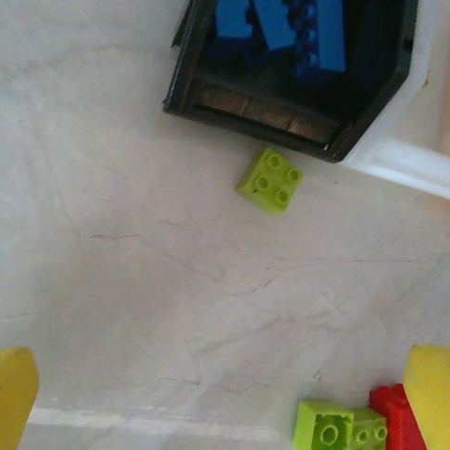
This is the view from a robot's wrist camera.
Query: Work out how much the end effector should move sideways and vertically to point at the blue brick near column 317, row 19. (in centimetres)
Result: right by 6.4, up by 8.9
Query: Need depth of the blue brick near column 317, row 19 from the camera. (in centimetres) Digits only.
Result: 23.3
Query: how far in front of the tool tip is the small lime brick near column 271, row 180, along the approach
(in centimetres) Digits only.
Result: 15.7
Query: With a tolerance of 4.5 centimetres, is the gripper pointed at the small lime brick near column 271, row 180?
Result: Yes.
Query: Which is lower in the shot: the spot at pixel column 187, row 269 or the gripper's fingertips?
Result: The gripper's fingertips.
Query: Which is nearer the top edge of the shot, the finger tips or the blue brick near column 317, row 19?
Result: The blue brick near column 317, row 19.
